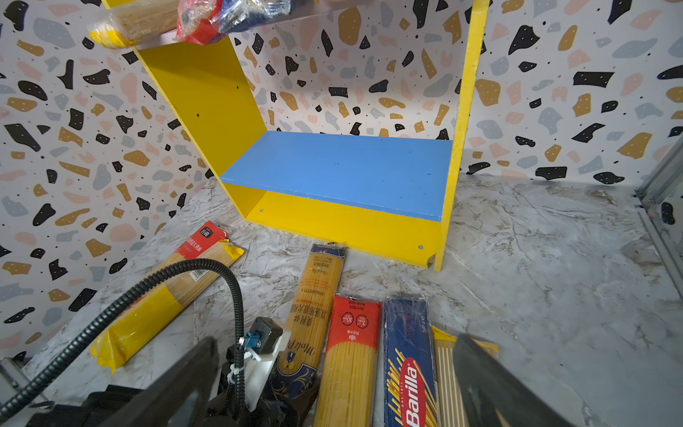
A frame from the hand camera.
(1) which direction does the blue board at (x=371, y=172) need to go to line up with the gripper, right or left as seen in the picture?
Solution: Left
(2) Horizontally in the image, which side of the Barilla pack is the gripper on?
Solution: Left
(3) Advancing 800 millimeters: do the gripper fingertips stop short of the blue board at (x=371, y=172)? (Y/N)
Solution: N
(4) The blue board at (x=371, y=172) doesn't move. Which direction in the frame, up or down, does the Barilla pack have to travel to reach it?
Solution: Up
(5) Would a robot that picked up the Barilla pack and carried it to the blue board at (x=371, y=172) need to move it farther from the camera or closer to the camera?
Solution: Farther
